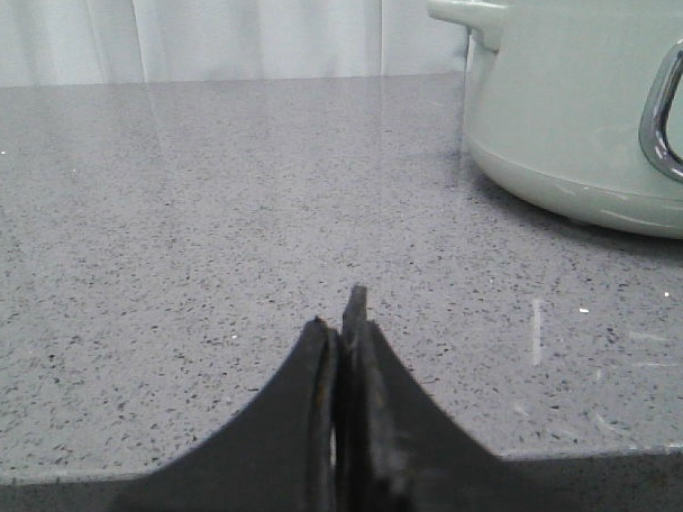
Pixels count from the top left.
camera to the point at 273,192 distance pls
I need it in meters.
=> around 0.39 meters
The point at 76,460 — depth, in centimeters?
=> around 19 centimeters
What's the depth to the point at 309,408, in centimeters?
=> around 8 centimeters
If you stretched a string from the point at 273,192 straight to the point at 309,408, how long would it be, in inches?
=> around 13 inches
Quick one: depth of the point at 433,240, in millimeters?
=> around 318 millimeters
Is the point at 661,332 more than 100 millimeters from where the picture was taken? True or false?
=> true
